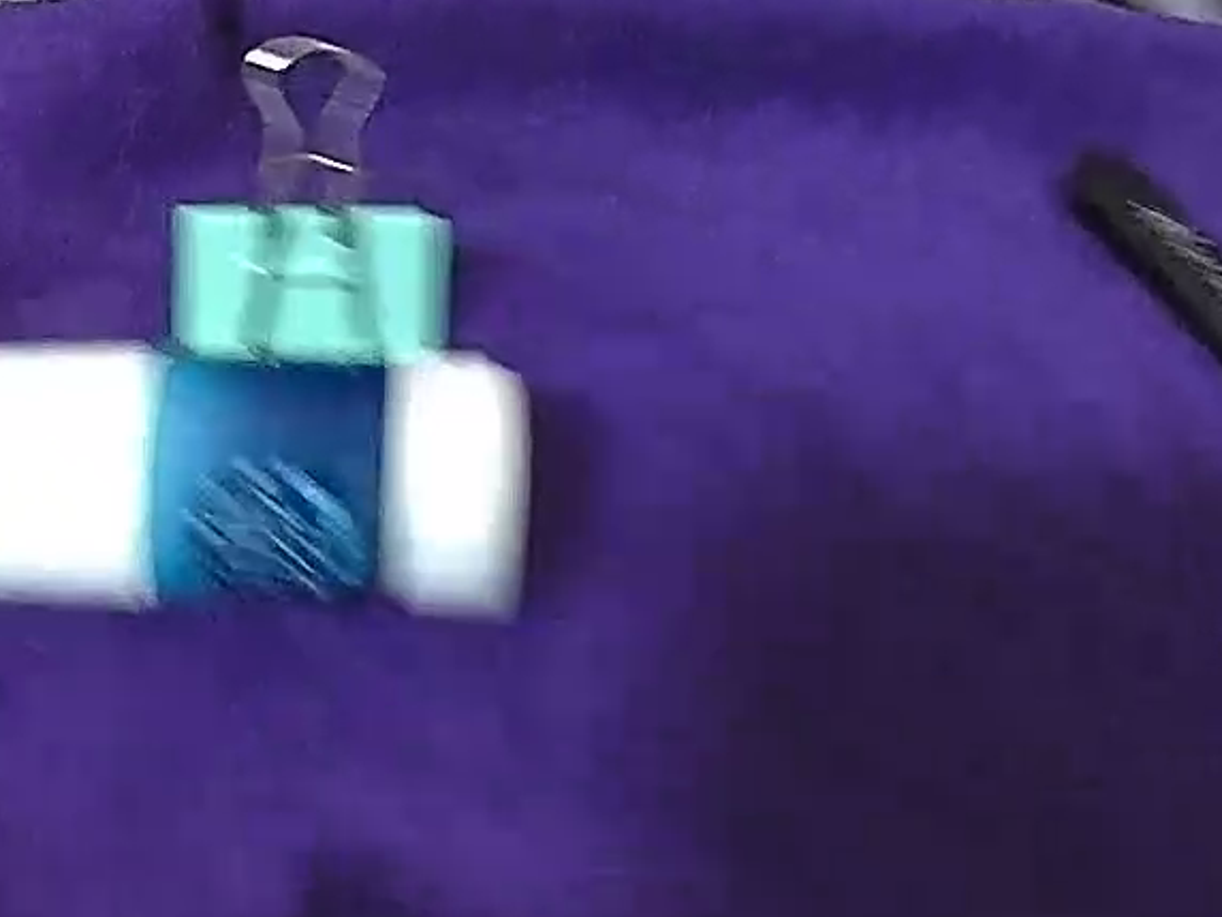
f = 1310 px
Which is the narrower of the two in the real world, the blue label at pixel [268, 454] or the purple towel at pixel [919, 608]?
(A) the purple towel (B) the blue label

(B)

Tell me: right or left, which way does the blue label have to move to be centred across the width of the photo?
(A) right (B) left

(A)

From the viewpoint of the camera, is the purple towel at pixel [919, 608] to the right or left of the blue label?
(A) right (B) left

(A)

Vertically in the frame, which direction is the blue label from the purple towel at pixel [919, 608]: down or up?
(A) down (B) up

(B)

